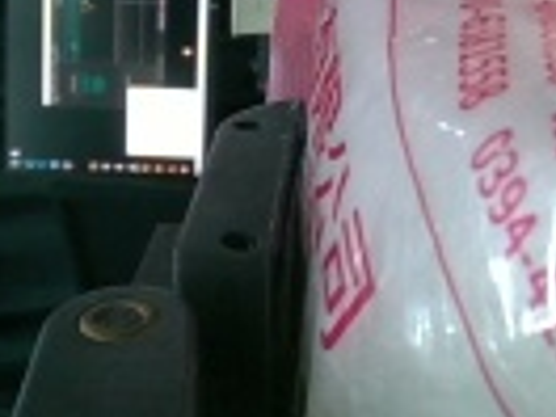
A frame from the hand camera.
* **farther from lens, pixel (23, 322) or pixel (511, 385):** Pixel (23, 322).
* **sensor-to-pixel (469, 334) distance:** 0.07 meters.
* **deeper object, pixel (478, 292) vs pixel (153, 187):** Pixel (153, 187).
* **pixel (65, 183) z-depth:** 1.95 meters.
* **pixel (65, 179) depth estimate:** 1.95 meters.
